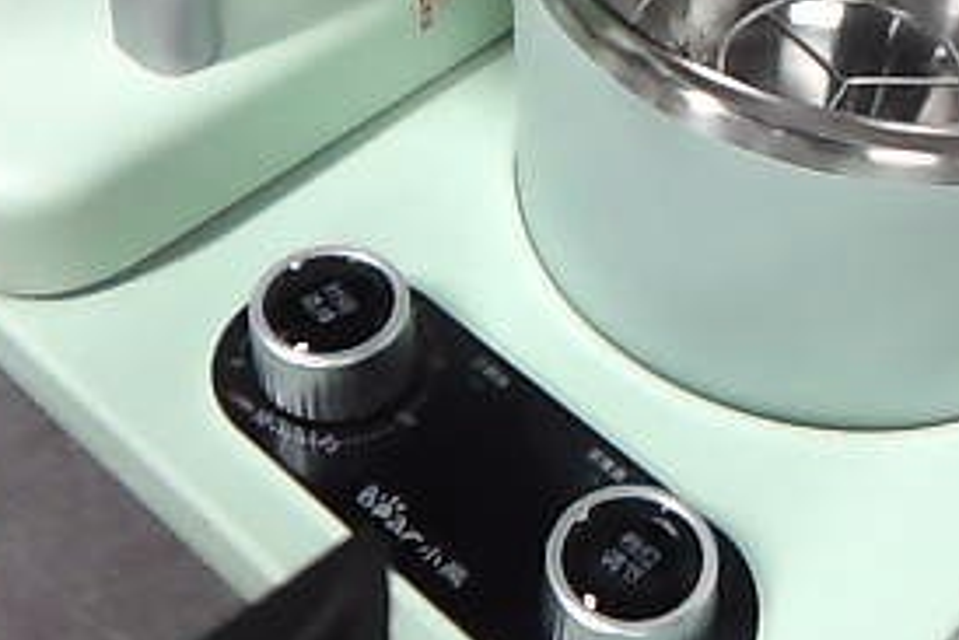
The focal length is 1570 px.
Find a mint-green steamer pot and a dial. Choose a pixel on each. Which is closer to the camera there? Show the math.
Mint-green steamer pot: at (862, 134), depth ≈ 28.2 cm
Dial: at (334, 309), depth ≈ 32.9 cm
Compare the depths: 28.2 < 32.9
Closer: mint-green steamer pot
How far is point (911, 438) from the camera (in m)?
0.345
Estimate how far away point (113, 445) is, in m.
0.331
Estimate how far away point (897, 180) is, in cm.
28.7
